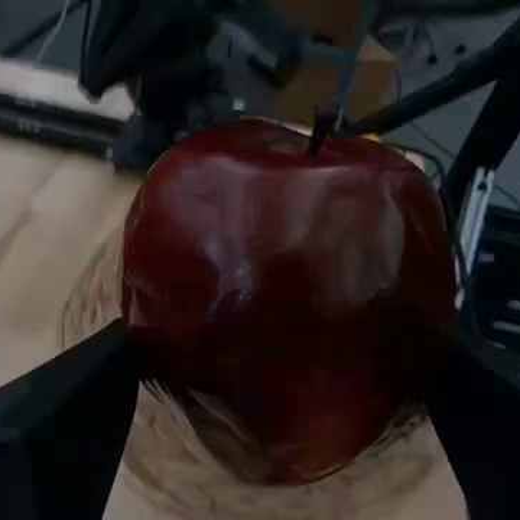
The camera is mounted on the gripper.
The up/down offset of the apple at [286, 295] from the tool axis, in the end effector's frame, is one inch up.
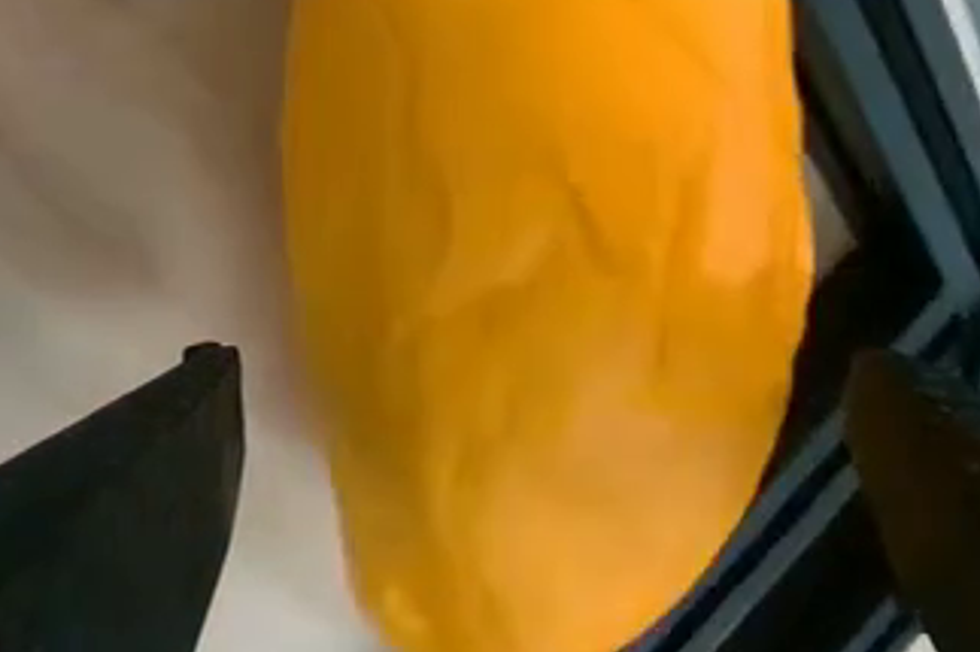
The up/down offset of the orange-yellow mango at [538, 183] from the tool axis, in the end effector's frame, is one inch up.
